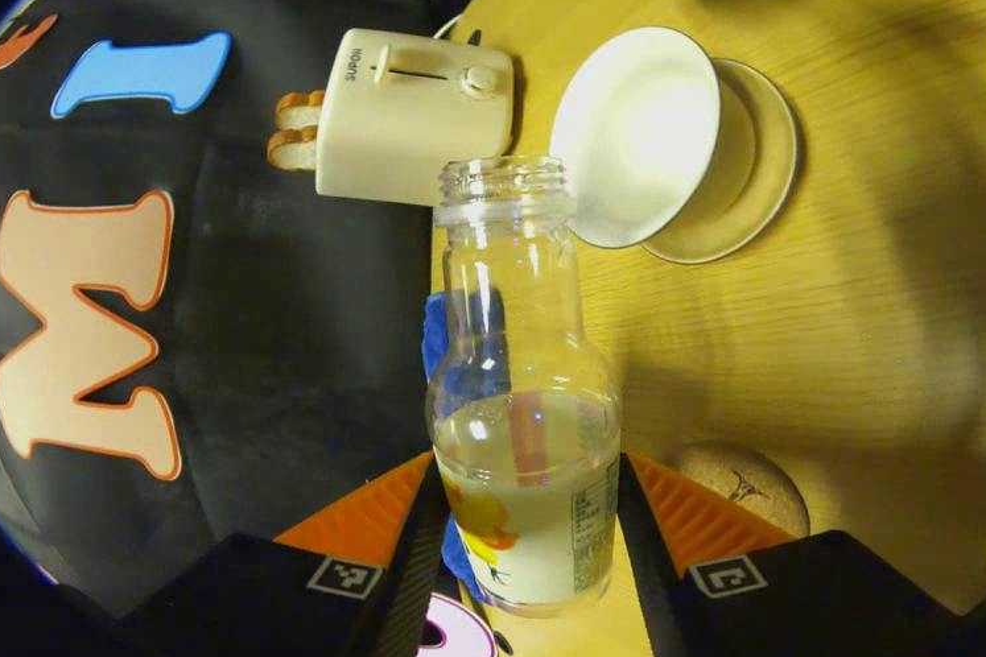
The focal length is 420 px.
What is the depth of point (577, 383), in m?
0.102
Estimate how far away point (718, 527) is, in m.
0.081
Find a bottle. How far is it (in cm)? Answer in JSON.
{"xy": [525, 403], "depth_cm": 9.6}
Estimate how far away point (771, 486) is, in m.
0.118
